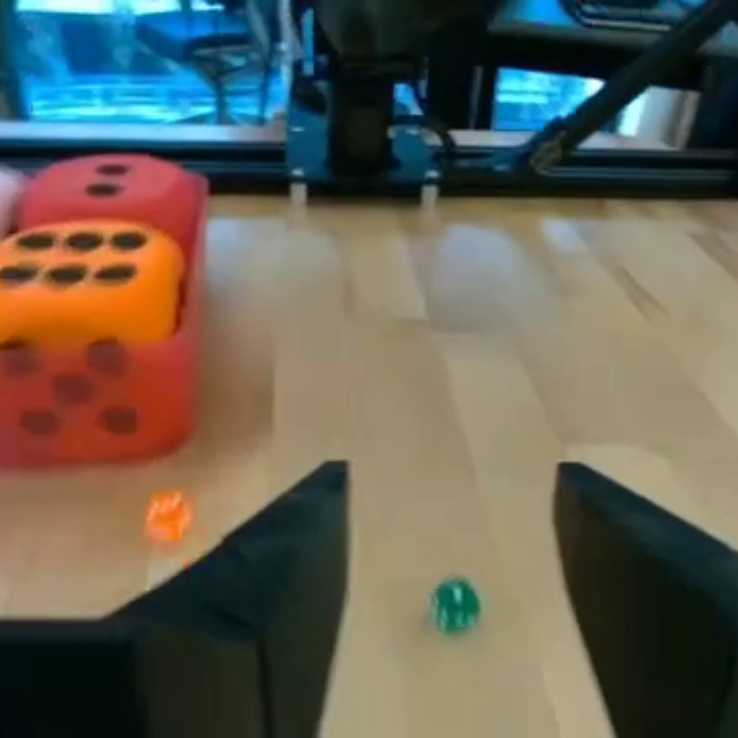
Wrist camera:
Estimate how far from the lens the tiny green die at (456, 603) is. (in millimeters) 244 millimeters
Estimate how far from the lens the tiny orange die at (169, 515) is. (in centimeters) 27.3 centimeters
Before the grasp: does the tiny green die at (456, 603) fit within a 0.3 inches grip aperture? nope
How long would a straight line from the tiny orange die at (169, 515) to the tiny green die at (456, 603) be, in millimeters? 122 millimeters
